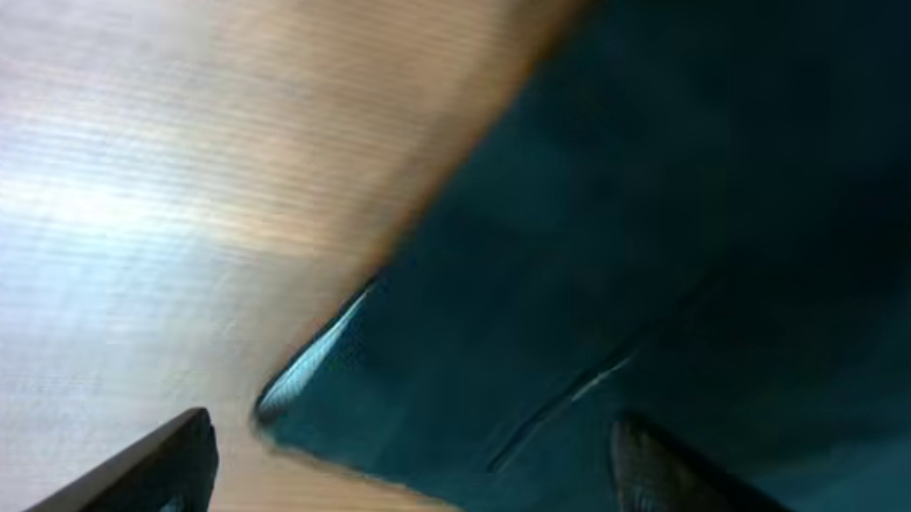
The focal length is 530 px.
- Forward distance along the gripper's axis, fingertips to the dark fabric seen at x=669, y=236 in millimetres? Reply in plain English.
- 79 millimetres forward.
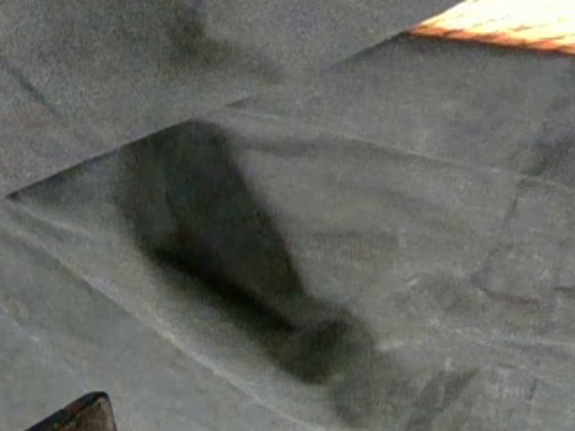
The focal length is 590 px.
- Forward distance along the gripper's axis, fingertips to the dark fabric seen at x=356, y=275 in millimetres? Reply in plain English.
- 87 millimetres forward.
